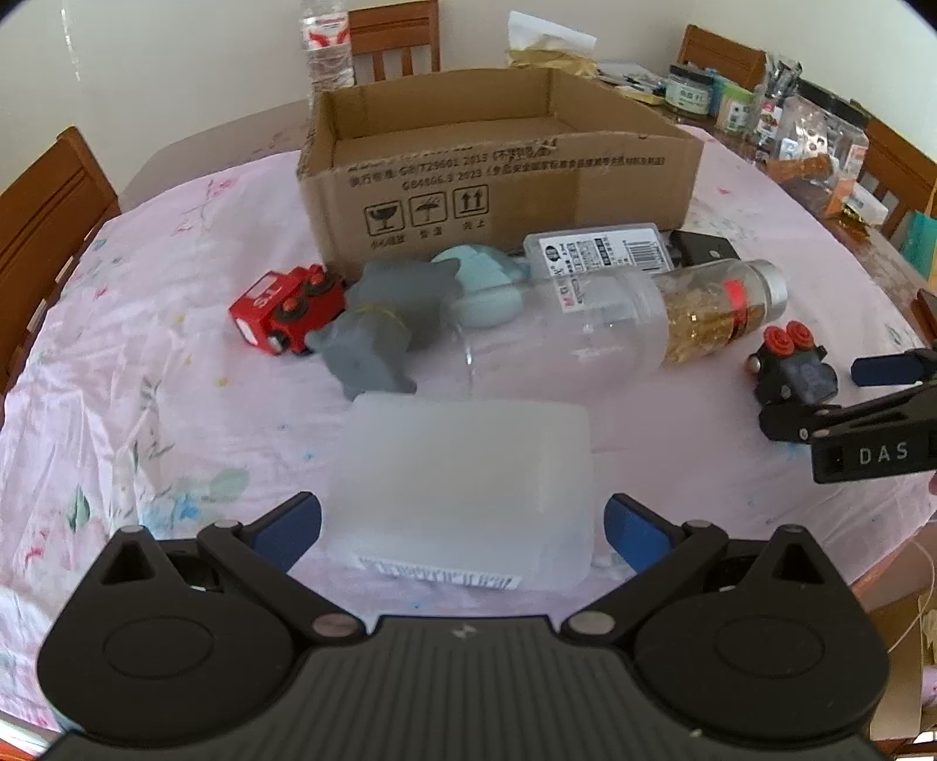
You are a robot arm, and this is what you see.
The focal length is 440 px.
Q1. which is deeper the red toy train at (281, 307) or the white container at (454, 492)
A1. red toy train

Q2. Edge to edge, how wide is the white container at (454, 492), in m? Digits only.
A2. 0.08

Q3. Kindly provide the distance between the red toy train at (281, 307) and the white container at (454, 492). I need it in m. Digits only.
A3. 0.13

